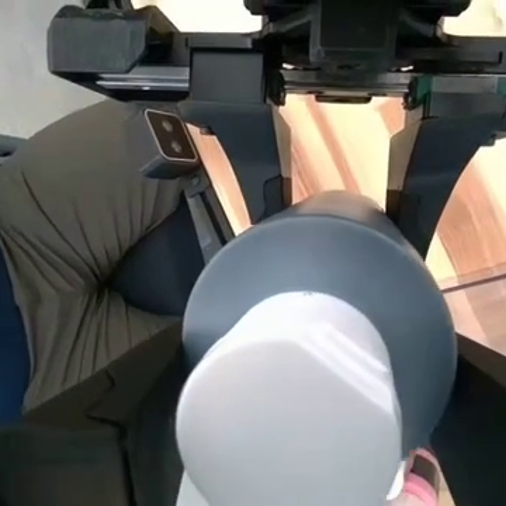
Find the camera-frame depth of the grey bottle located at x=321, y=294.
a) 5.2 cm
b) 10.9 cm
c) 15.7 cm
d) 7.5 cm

d) 7.5 cm

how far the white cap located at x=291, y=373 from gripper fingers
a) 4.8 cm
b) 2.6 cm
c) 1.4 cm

a) 4.8 cm

